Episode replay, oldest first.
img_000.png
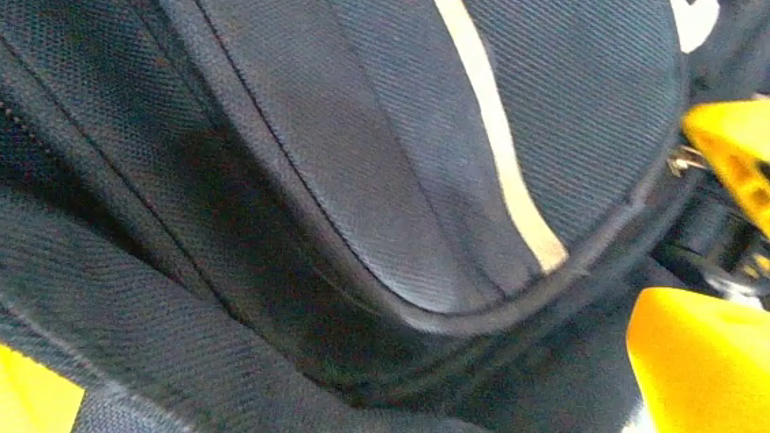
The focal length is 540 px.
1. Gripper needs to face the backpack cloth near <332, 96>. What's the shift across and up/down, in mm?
7 millimetres left / 28 millimetres up
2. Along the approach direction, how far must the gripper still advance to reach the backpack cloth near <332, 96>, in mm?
32 millimetres
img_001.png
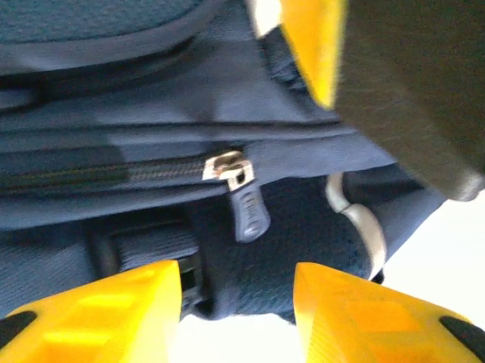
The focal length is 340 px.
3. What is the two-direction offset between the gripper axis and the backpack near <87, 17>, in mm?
35 millimetres left / 65 millimetres up
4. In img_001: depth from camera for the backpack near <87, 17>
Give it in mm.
77 millimetres
